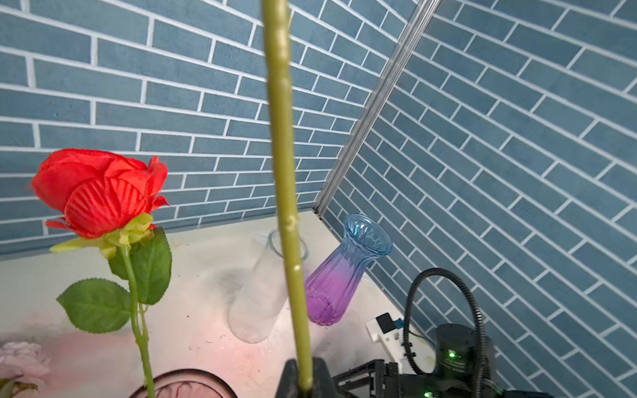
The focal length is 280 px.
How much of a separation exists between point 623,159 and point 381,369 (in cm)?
53.8

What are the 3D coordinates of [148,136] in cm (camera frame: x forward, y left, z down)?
(46.7, 29.4, -10.0)

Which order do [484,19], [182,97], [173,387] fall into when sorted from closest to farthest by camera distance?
[173,387], [182,97], [484,19]

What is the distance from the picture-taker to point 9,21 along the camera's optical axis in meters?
0.29

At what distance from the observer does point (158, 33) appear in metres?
0.39

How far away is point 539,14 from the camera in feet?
1.86

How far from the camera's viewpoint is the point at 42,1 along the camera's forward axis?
298mm

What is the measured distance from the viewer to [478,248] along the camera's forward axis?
26.53 inches

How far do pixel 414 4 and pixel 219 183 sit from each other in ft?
1.99

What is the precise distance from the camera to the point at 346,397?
44.4cm

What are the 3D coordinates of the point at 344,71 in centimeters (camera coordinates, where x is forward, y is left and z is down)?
(67.0, -5.9, -28.2)

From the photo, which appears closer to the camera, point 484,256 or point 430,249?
point 484,256

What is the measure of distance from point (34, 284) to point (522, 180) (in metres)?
0.89

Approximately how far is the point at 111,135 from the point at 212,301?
1.038 ft

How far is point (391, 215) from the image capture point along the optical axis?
0.82 meters

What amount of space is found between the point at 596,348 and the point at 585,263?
6.04 inches

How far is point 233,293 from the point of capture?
0.55 metres

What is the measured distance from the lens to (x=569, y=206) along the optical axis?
56.3cm

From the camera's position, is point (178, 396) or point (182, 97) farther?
point (182, 97)

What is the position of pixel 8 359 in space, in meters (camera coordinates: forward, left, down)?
(0.290, 0.348, 0.168)

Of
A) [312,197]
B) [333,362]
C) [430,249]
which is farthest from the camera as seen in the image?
[312,197]

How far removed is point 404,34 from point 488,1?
176 millimetres
